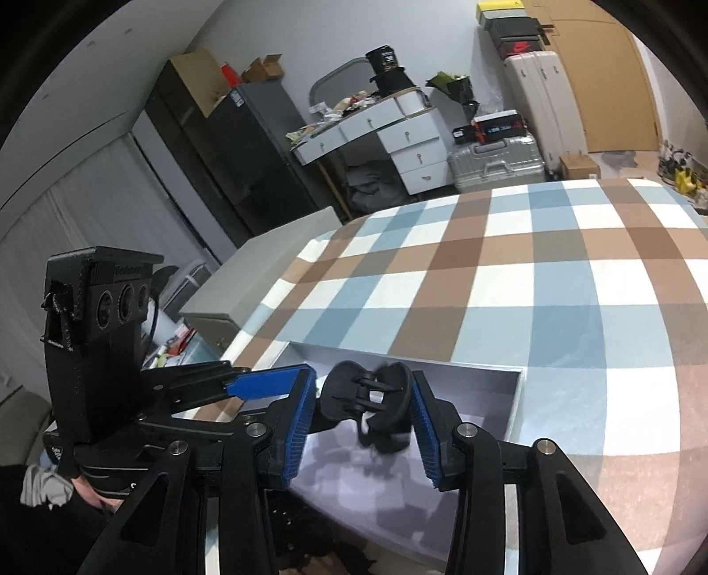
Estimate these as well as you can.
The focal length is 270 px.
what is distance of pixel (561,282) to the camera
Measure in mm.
I'd say 203 millimeters.
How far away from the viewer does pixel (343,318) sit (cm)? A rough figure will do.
I'd estimate 33 centimeters.
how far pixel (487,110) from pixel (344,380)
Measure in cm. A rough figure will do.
Just about 165 centimeters.
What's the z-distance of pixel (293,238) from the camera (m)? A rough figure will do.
The depth is 0.56 meters.
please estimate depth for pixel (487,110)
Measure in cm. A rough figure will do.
Its depth is about 111 centimeters.
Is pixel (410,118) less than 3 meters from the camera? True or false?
true
